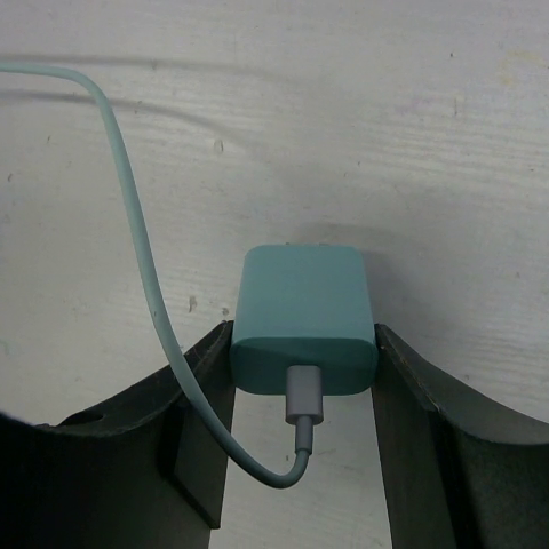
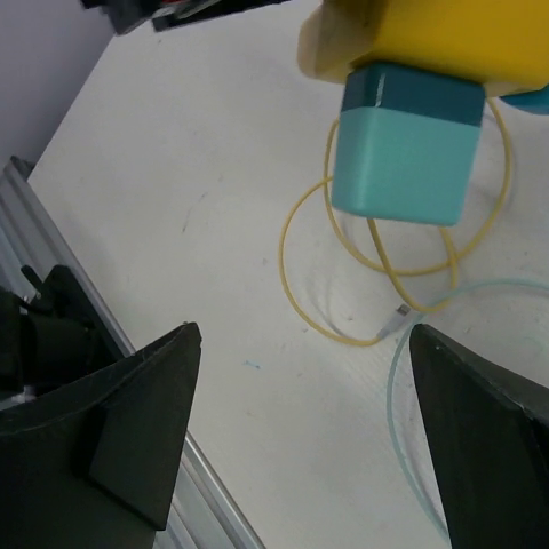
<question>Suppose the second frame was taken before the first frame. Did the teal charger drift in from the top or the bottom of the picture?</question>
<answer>the top</answer>
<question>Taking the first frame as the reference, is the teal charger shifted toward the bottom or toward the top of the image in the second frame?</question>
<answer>toward the top</answer>
